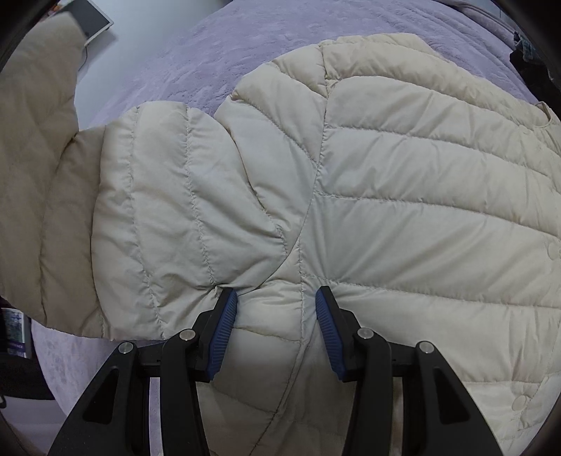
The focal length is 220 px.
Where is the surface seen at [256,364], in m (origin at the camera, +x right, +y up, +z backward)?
(-0.011, -0.072, -0.110)

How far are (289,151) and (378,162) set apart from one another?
5.4cm

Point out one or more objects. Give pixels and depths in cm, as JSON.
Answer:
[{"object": "jacket", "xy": [421, 196], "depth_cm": 9.6}]

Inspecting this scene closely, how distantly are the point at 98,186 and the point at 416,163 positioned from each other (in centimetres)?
21.4

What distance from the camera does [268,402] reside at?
0.340 feet

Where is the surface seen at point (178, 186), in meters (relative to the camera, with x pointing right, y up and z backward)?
(-0.058, 0.032, -0.118)

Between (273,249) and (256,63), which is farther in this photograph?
(256,63)

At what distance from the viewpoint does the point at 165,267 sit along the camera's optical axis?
0.112 meters

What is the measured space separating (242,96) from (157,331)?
16.9 cm

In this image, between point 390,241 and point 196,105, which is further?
point 196,105

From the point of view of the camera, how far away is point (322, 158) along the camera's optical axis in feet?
0.392

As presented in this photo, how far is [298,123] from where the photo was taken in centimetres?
12.1

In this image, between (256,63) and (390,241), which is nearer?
(390,241)

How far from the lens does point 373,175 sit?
0.347ft

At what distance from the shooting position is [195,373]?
0.207 feet

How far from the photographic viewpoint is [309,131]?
0.395 feet

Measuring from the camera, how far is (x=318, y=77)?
0.117 m
